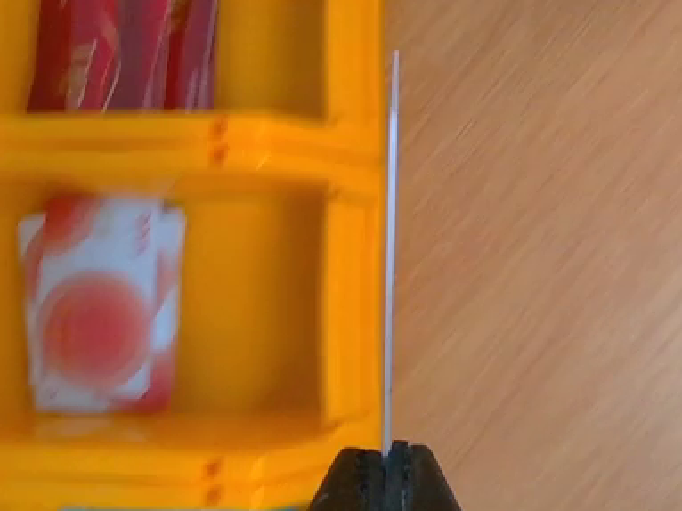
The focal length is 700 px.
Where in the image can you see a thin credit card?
[390, 262]

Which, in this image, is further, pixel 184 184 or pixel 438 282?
pixel 438 282

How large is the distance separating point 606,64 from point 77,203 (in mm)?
247

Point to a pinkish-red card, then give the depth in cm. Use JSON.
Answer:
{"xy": [102, 305], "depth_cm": 31.5}

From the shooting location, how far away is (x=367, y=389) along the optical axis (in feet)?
0.938

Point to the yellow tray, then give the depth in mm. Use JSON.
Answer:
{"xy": [351, 171], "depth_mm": 281}

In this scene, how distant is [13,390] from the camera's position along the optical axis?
31.7 cm

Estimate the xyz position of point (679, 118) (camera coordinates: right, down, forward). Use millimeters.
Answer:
(154, -62, 306)

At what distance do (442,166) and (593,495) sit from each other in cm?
16.3

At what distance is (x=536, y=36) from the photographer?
0.315 m

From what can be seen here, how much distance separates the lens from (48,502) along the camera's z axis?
0.258 m

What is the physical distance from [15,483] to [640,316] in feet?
0.862

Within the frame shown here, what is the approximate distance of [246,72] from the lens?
327mm

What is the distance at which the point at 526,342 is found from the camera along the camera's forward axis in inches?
12.32

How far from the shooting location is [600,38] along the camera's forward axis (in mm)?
311

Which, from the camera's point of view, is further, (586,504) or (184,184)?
(586,504)

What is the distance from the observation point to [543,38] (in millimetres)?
314

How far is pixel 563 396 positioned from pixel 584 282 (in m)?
0.052

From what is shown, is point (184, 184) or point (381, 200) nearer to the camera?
point (184, 184)

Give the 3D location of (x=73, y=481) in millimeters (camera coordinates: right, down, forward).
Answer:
(-96, 81, 257)
